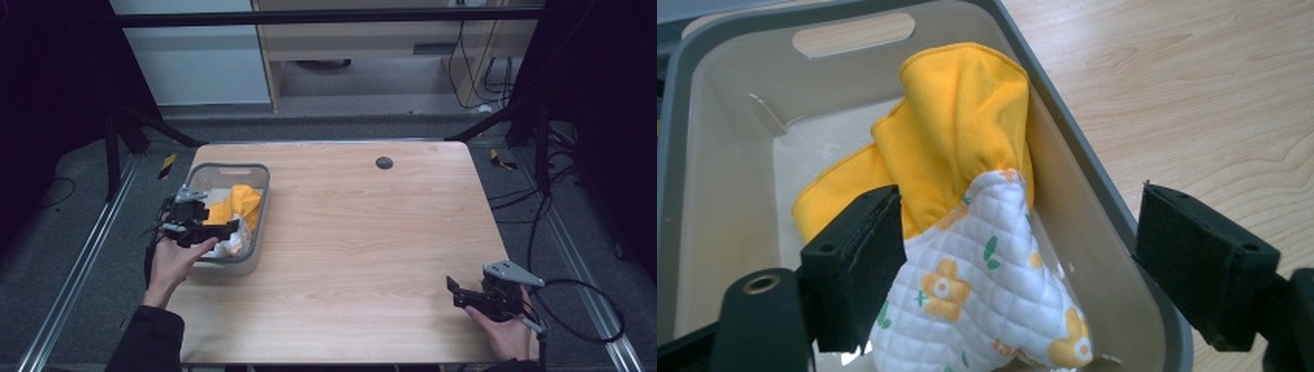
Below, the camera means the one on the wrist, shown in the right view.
Prompt: i need the depth for the quilted cloth at pixel (967, 155)
I need it in m. Digits only.
Response: 0.15

Prompt: How far is point (1243, 220) beyond the grey plastic bin at pixel (725, 47) as seen from the camera? I need it in m. Digits only.
Response: 0.04

Prompt: Point (696, 268) is further than point (874, 274) by how much? I need it in m. Digits only.
Response: 0.07

Prompt: What's the distance from my viewpoint to point (1075, 206)? I need it in m. Digits only.
Response: 0.18

Prompt: Depth of point (871, 166) from the viewer? I need it in m. Digits only.
Response: 0.21

Prompt: distance the quilted cloth at pixel (967, 155) and the grey plastic bin at pixel (725, 47)
I need it in m. Digits only.
Response: 0.18

Prompt: Give me the range from the camera to point (1064, 44). I need it in m. Digits only.
Response: 0.33

